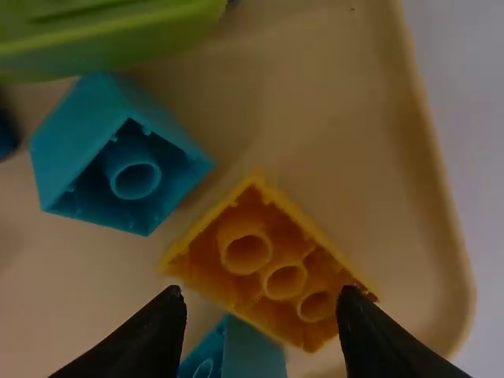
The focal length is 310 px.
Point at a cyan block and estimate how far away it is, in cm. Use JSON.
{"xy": [116, 163], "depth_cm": 7.8}
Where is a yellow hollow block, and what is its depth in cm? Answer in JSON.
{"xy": [254, 255], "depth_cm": 9.1}
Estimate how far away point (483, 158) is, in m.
0.106
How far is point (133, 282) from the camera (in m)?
0.112
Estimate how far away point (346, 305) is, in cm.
8.7
